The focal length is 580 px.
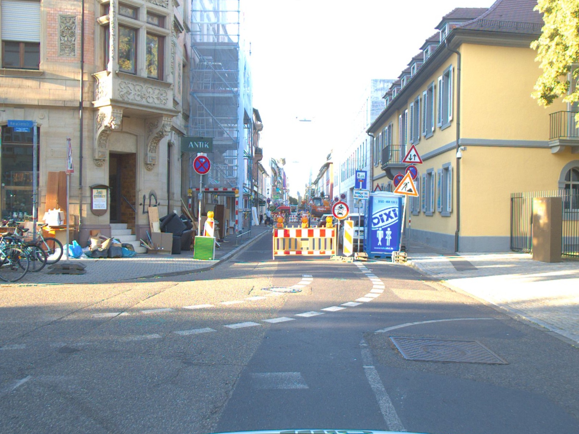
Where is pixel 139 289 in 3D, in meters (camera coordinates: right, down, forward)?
(-2.99, 1.39, 11.73)

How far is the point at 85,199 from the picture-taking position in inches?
728

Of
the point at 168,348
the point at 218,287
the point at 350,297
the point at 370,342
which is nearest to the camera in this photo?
the point at 168,348

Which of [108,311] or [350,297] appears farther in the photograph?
[350,297]

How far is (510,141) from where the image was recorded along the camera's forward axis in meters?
22.1

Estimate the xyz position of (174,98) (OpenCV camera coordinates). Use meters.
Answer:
(-3.89, -3.83, 19.82)

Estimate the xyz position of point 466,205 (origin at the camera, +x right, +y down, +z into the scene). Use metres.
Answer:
(6.71, -0.41, 22.13)

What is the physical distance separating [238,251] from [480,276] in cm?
1081

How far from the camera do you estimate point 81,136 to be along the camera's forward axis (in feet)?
60.7

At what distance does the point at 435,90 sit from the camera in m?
26.3

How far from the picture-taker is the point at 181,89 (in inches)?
950

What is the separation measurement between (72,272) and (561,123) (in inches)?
736

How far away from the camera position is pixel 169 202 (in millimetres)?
22067

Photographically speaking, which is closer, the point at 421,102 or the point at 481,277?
the point at 481,277

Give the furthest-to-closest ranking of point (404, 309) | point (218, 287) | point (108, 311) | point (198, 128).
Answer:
point (198, 128) > point (218, 287) > point (404, 309) > point (108, 311)

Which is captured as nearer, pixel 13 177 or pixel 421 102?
pixel 13 177

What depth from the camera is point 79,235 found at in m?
18.4

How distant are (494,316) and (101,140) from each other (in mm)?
13603

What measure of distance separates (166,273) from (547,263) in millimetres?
11384

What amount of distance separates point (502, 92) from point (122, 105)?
13864mm

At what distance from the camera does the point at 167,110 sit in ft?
64.2

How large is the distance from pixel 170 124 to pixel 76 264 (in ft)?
19.3

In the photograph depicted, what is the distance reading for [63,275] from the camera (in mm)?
13399
